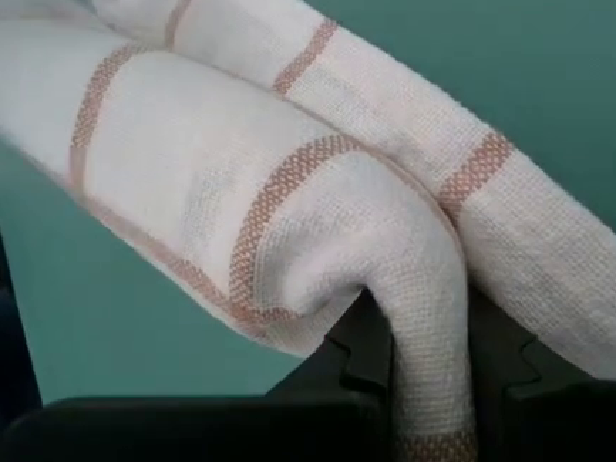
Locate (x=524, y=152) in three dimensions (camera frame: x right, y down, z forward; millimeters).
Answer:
(49, -18, 99)

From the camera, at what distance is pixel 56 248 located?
0.260 m

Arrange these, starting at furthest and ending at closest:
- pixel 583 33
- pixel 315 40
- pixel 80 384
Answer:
pixel 80 384 > pixel 315 40 > pixel 583 33

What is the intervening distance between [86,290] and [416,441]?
214 millimetres

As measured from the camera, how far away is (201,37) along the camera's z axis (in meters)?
0.149

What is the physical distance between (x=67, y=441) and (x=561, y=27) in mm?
105

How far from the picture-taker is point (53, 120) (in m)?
0.153

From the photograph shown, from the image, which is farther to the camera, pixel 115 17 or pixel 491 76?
pixel 115 17

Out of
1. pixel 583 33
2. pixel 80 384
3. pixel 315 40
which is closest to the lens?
pixel 583 33

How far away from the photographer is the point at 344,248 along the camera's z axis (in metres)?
0.095

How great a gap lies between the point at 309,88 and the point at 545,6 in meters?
0.061

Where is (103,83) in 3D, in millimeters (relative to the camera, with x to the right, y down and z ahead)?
(-59, -43, 142)

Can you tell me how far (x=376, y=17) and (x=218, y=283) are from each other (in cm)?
8.1

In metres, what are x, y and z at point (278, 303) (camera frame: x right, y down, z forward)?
(-0.006, 0.017, 0.109)

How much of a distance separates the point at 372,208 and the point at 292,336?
0.133 feet

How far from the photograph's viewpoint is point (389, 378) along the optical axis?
0.068 meters

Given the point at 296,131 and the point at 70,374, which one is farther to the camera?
the point at 70,374

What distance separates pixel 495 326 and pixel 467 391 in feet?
0.039

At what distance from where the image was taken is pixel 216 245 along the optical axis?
0.115 m

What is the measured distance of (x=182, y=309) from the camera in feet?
0.643

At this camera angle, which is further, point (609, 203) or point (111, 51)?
point (111, 51)

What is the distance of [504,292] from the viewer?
96 millimetres

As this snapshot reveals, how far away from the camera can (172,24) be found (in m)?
0.154
